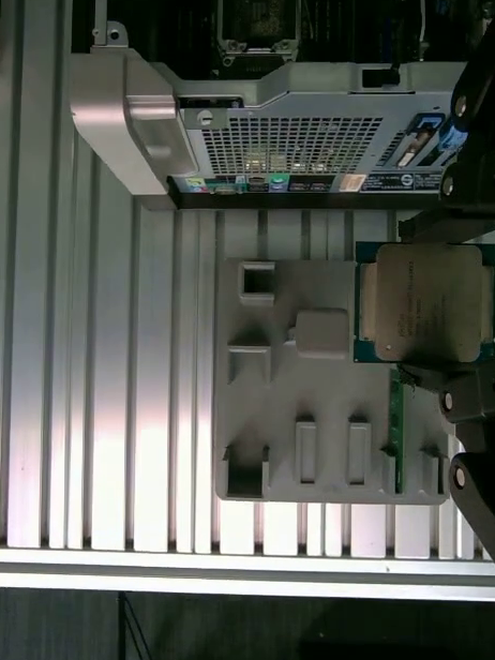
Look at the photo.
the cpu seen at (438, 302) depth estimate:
15.1 cm
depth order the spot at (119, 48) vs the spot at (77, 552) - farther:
The spot at (77, 552)
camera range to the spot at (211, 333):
39.3 cm
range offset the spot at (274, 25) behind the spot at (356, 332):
20.3 cm
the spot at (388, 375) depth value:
38.0 cm
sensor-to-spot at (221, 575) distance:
39.0 cm
